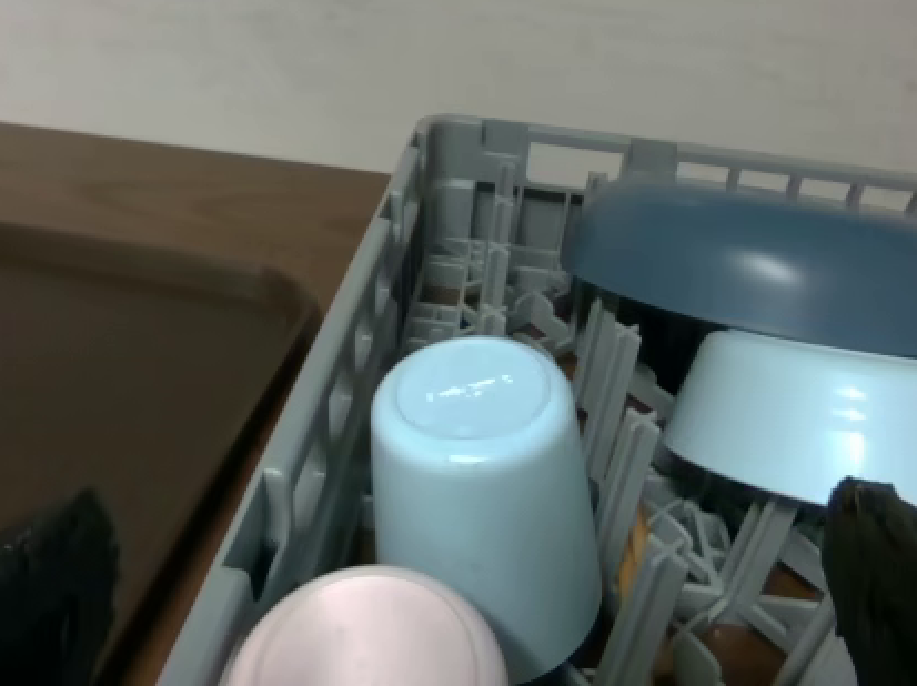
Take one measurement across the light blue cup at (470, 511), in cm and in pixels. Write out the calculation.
Actual span ≈ 5.9 cm
Endpoints: (374, 521), (589, 500)
Apparent span = √((589 − 374)² + (521 − 500)²) = 216 px
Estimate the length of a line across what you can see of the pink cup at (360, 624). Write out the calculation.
Actual span ≈ 4.6 cm
Endpoints: (256, 624), (487, 624)
Apparent span = 487 − 256 = 231 px
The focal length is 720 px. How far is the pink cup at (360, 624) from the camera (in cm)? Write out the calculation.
Depth = focal length × actual span / apparent span = 720 × 4.6 / 231 = 14.3 cm
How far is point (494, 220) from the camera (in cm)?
46.9
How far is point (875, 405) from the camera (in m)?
0.227
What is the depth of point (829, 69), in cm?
53.0
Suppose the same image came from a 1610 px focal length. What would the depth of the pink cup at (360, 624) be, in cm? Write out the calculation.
Depth = focal length × actual span / apparent span = 1610 × 4.6 / 231 = 32.1 cm
